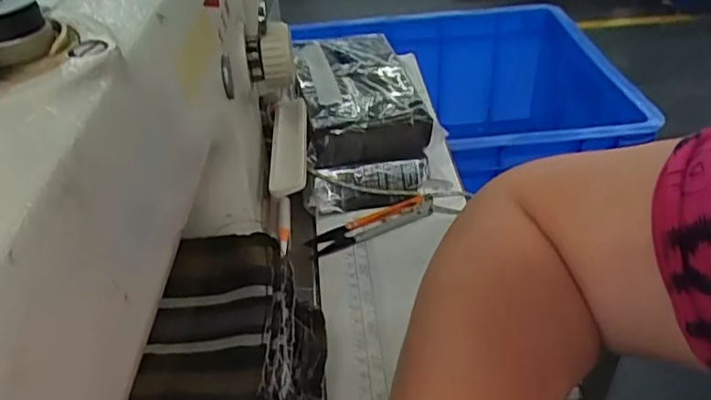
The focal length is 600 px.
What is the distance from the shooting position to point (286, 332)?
0.288 meters

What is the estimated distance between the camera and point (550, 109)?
980mm

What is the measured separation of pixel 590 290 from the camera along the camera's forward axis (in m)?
0.303

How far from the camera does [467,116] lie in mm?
893

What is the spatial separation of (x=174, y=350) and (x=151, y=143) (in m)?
0.112

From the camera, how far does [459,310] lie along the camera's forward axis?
290 millimetres

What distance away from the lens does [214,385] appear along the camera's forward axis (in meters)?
0.258

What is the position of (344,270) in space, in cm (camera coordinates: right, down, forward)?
(-0.7, 4.9, 41.3)

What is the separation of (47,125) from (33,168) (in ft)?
0.054

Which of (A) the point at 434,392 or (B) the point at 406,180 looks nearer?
(A) the point at 434,392

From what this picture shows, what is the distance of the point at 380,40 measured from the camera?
495mm

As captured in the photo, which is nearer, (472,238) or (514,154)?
(472,238)

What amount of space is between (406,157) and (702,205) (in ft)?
0.747

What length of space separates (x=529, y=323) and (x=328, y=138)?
0.670 feet

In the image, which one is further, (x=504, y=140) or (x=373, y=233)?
(x=504, y=140)

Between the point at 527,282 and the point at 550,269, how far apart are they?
1.6 cm

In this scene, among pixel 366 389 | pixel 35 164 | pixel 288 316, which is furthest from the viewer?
pixel 366 389

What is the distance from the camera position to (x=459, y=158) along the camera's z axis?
2.027 feet

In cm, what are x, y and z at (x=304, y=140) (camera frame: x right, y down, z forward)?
(-3.4, -4.0, 40.2)

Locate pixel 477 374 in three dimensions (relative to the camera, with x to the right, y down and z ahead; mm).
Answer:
(55, 79, 270)

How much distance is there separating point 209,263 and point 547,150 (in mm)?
419

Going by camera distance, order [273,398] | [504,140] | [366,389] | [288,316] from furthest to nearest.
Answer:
[504,140]
[366,389]
[288,316]
[273,398]

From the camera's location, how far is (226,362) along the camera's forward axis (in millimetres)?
269
